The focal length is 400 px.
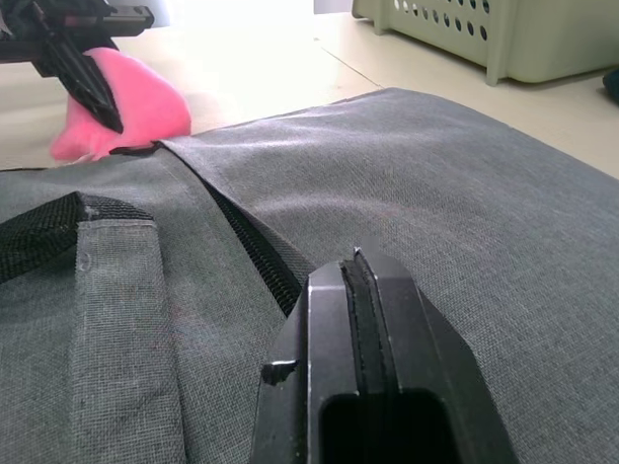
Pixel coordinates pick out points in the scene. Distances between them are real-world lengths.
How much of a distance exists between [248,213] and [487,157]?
11.3 centimetres

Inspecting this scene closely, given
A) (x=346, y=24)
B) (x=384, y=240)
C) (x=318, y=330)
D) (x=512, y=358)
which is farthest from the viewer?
(x=346, y=24)

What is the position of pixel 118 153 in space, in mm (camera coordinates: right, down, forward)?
(-106, -44, 219)

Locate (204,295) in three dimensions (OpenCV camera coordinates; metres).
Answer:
(-0.031, 0.019, 0.117)

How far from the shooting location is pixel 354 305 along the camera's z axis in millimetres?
70

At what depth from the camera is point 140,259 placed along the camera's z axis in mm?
119

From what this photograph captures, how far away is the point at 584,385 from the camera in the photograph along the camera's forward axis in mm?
87

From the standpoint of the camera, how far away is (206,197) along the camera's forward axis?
154 mm

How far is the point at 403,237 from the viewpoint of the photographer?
4.98 inches

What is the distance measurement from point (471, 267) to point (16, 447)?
0.12 metres

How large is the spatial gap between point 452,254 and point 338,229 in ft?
0.12

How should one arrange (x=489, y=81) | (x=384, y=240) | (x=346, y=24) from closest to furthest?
(x=384, y=240) → (x=489, y=81) → (x=346, y=24)

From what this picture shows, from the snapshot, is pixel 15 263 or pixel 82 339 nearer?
pixel 82 339

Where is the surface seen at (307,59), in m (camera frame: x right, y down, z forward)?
(-0.003, -0.202, 0.461)

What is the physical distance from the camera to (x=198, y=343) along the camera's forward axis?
0.10 metres

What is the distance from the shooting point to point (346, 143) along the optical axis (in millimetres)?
175

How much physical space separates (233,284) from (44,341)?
2.13 inches

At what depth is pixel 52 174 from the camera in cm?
19.3

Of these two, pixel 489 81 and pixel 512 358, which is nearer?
pixel 512 358

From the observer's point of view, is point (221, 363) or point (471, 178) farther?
point (471, 178)

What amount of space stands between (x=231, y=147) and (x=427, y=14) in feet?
1.11

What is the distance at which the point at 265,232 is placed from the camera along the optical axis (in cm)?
12.9
